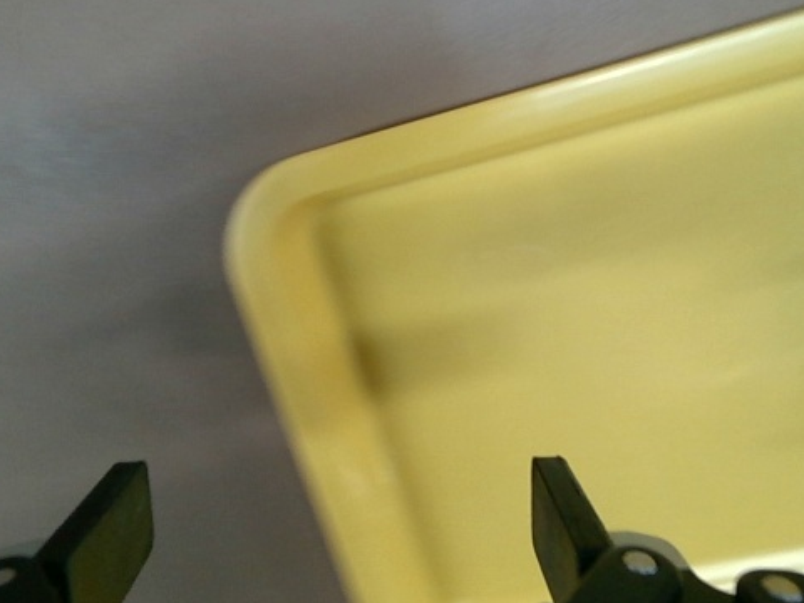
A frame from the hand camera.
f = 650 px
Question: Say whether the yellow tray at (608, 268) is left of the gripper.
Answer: No

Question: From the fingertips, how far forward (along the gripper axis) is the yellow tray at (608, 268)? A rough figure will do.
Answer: Approximately 8 centimeters.

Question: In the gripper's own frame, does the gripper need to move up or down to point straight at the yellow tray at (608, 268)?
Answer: Up.

